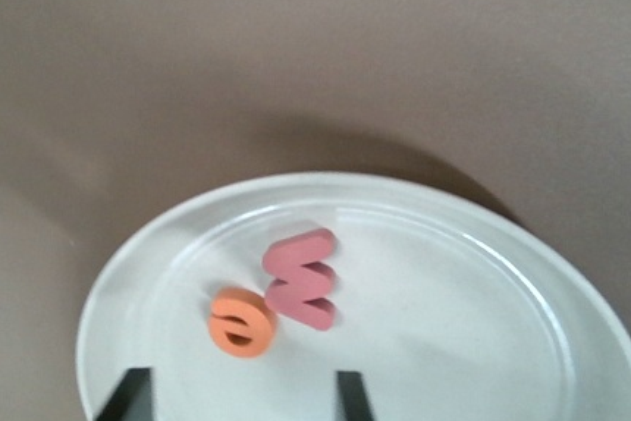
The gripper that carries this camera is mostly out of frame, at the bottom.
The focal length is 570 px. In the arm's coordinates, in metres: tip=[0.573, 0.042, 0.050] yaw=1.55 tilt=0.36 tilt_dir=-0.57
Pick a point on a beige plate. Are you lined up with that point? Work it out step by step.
Beige plate: pixel (517, 326)
Going straight down, the gripper lands at: (276, 310)
Error right in the image ≈ 0.082 m
Error up in the image ≈ 0.004 m
Image right, in the arm's axes = (cos(yaw), sin(yaw)) = (cos(1.55), sin(1.55)) = (0.021, 1.000)
Image up, in the arm's axes = (-sin(yaw), cos(yaw)) = (-1.000, 0.021)
Move = error right × image right + error up × image up = 0.082 × (0.021, 1.000) + 0.004 × (-1.000, 0.021) = (-0.002, 0.082) m
Goal = tip + move = (0.573, 0.042) + (-0.002, 0.082) = (0.571, 0.124) m
Length of the move = √((-0.002)² + 0.082²) = 0.082 m
Lined up (within 0.02 m)? 0.082 ≥ 0.02, so no
